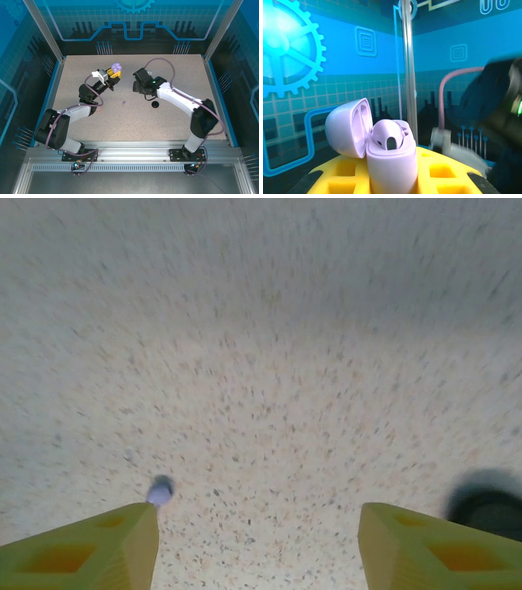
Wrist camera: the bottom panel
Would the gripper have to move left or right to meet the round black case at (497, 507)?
right
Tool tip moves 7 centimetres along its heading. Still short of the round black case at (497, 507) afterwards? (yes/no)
yes
